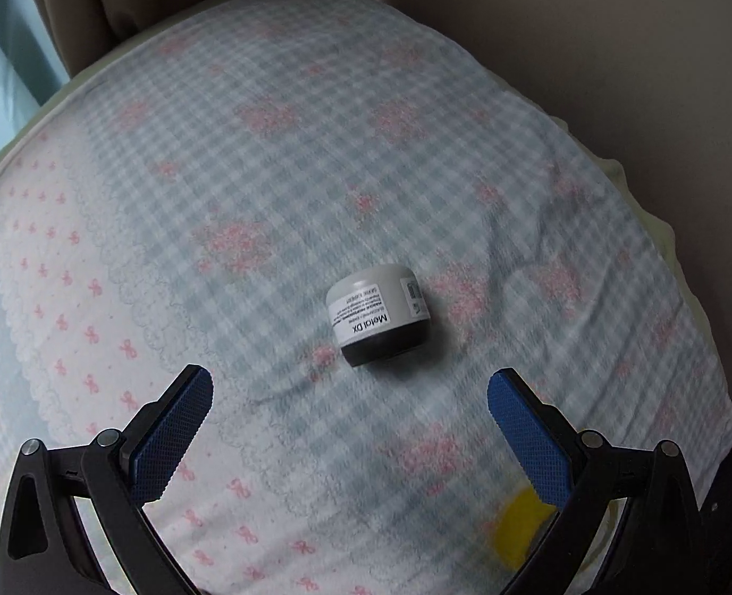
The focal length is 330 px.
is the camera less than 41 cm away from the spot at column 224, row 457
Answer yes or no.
Yes.
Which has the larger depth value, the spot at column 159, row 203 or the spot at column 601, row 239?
The spot at column 601, row 239.
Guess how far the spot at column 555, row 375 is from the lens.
About 20.0 cm.
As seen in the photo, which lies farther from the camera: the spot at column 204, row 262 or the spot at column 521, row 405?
The spot at column 204, row 262.
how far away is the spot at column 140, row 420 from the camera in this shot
About 6.9 cm.
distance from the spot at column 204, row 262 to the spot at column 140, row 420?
About 14.1 cm.
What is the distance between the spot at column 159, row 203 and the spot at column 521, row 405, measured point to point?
About 24.4 cm.
